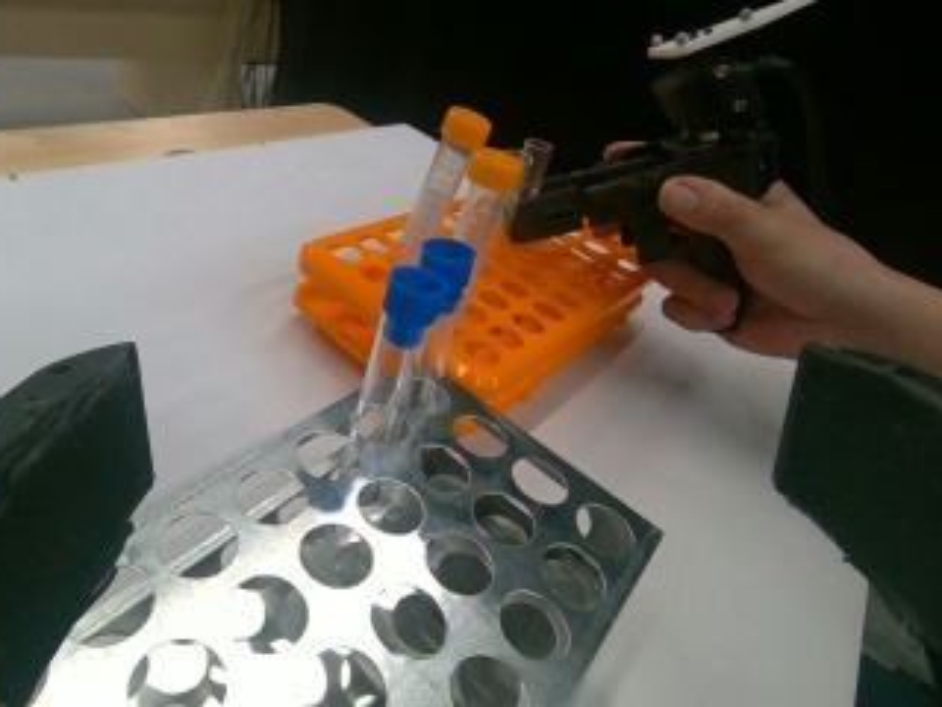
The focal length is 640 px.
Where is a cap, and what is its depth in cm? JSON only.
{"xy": [413, 287], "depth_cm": 17.8}
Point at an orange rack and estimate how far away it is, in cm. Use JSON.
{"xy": [557, 287], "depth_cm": 36.3}
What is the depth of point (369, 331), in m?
0.318
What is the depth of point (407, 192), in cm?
52.7
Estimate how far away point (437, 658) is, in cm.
14.3
